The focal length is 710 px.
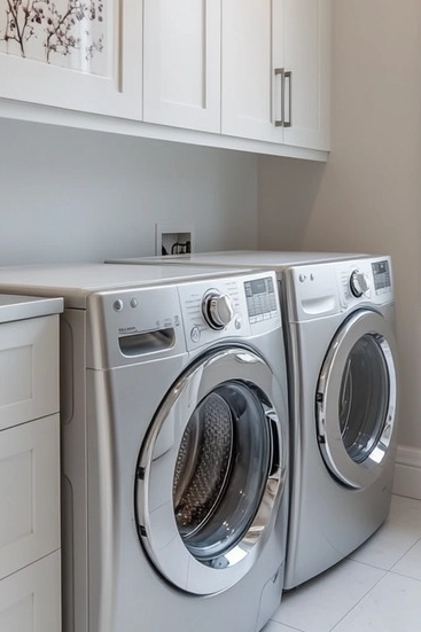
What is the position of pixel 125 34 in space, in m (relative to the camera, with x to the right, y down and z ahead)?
(-0.21, -0.68, 1.67)

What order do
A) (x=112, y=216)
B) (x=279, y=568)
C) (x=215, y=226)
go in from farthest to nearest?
(x=215, y=226) → (x=112, y=216) → (x=279, y=568)

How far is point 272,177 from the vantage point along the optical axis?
284cm

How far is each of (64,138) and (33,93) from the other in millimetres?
529

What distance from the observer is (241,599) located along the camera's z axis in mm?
1596

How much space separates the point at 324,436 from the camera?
73.4 inches

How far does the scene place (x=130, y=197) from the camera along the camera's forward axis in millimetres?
2251

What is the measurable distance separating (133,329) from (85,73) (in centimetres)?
68

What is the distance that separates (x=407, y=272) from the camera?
2.52 metres

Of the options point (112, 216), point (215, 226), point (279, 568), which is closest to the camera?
point (279, 568)

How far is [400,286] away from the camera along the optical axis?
2540 millimetres

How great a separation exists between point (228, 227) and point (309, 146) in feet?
1.48

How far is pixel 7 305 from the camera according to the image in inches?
45.2

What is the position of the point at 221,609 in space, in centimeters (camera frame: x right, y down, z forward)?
(2, 60, 153)

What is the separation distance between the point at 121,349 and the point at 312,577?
103cm

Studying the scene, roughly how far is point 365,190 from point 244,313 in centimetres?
123

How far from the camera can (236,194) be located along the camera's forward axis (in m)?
2.77

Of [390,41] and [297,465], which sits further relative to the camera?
[390,41]

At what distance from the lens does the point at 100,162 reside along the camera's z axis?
2.12 metres

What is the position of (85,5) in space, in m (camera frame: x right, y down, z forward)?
(-0.28, -0.71, 1.57)

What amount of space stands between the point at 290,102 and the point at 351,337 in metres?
0.88

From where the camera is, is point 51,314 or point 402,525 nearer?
point 51,314

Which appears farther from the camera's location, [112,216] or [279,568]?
[112,216]
